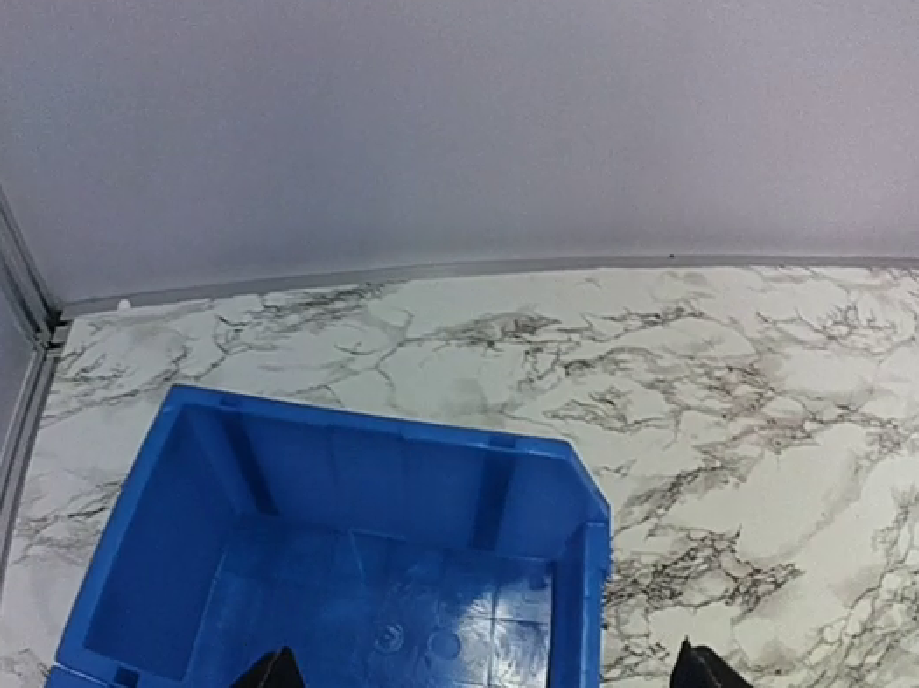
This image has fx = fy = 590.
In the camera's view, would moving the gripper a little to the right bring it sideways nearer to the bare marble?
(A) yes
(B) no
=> (A)
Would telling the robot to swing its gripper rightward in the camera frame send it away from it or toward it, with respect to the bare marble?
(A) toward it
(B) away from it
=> (A)
